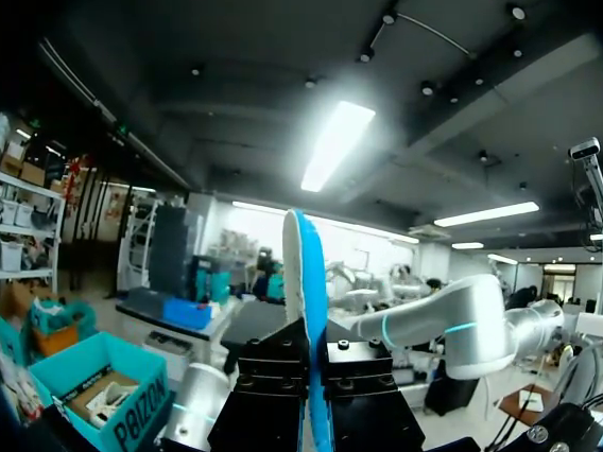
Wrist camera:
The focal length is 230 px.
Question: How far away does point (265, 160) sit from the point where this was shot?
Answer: Approximately 13.1 feet.

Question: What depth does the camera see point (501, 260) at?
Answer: Approximately 13.5 feet.

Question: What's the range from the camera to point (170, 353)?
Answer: Approximately 3.4 feet.

